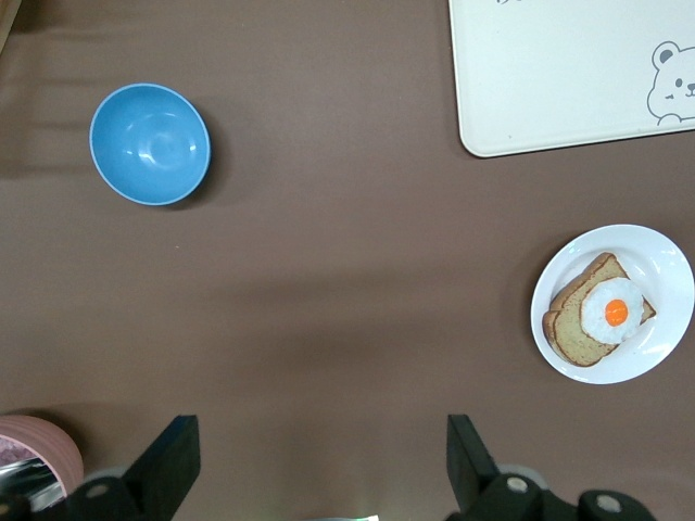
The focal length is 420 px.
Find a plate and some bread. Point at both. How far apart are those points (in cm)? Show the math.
Plate: at (649, 257), depth ≈ 55.6 cm
Bread: at (566, 335), depth ≈ 54.3 cm
Offset in the image plane ≈ 15.7 cm
Depth offset = 55.6 − 54.3 = 1.3 cm
Distance = √(offset in the image plane² + depth offset²) = √(15.7² + 1.3²) = 15.8 cm
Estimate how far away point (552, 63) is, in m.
0.521
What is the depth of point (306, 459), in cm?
61.8
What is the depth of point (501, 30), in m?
0.512
